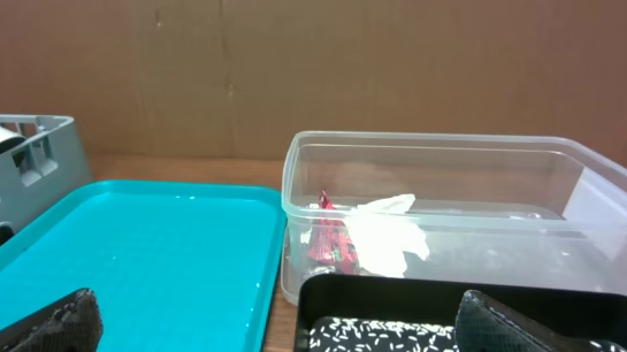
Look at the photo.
**Question:** What's the distance to the black tray at (595, 316) from the camera position? Report lengths in inches. Just the number.
**Answer:** 11.4

**Question:** gripper to the black tray at (595, 316): go left or go right?
**Answer:** right

